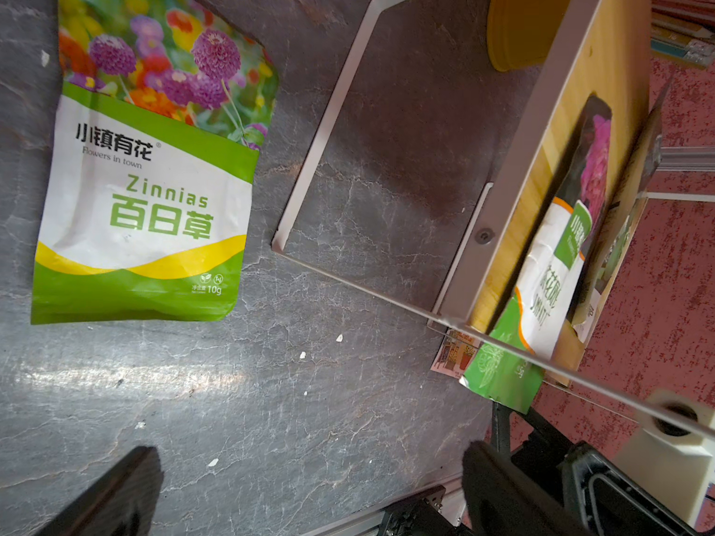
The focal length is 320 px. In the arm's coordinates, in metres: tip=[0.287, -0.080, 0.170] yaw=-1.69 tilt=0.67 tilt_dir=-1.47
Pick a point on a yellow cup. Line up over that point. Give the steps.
Yellow cup: at (522, 28)
Going straight down, the gripper lands at: (168, 298)
Offset right in the image: about 0.373 m
Offset up in the image: about 0.201 m
Image right, in the arm's axes = (cos(yaw), sin(yaw)) = (cos(-1.69), sin(-1.69)) = (-0.119, -0.993)
Image up, in the arm's axes = (-sin(yaw), cos(yaw)) = (0.993, -0.119)
Move = offset right * image right + offset up * image up = 0.373 * (-0.119, -0.993) + 0.201 * (0.993, -0.119) = (0.155, -0.394) m
Goal = tip + move = (0.287, -0.080) + (0.155, -0.394) = (0.442, -0.474) m
Length of the move = sqrt(0.155^2 + (-0.394)^2) = 0.423 m
Lined up already (within 0.02 m)? 0.423 >= 0.02, so no
